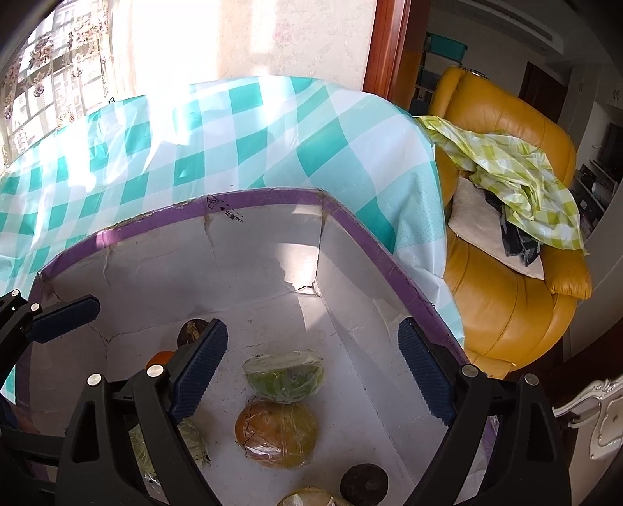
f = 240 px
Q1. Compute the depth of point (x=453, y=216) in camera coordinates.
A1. 685 mm

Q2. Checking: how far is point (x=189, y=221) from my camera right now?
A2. 150 mm

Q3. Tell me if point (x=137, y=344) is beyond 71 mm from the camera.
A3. yes

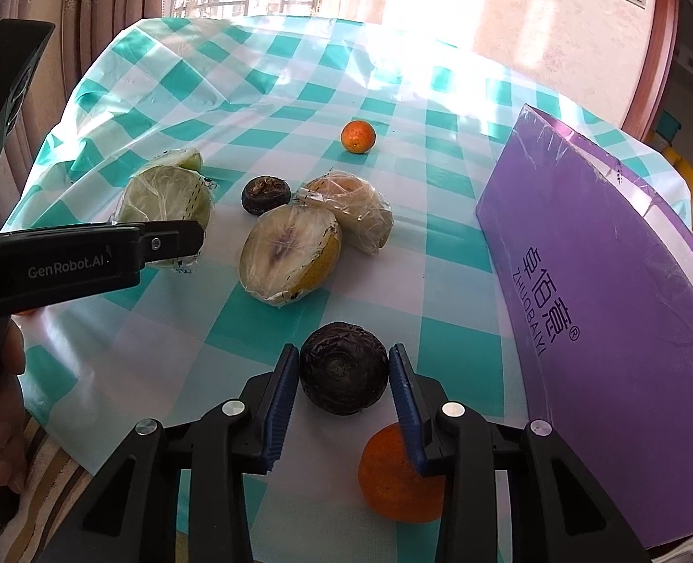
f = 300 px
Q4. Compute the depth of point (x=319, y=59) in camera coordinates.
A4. 461 mm

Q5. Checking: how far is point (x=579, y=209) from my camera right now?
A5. 111 mm

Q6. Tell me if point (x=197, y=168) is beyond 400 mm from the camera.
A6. no

